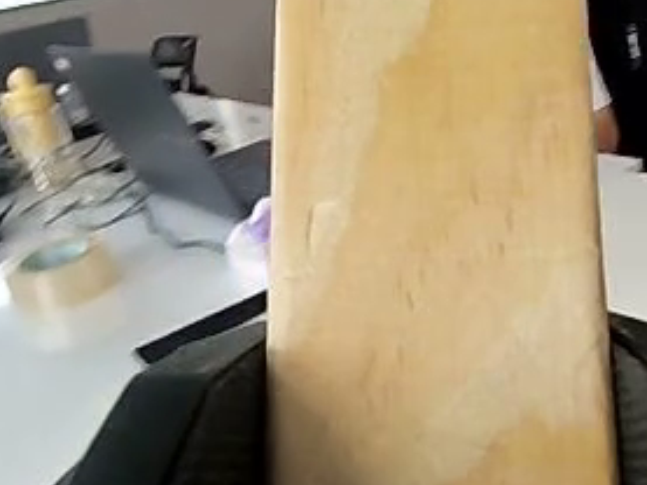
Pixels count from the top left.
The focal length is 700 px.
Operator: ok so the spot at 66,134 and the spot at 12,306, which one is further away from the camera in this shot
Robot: Looks like the spot at 66,134.
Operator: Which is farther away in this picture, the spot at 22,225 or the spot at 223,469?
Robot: My answer is the spot at 22,225.
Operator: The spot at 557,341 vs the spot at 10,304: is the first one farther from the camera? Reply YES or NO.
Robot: NO
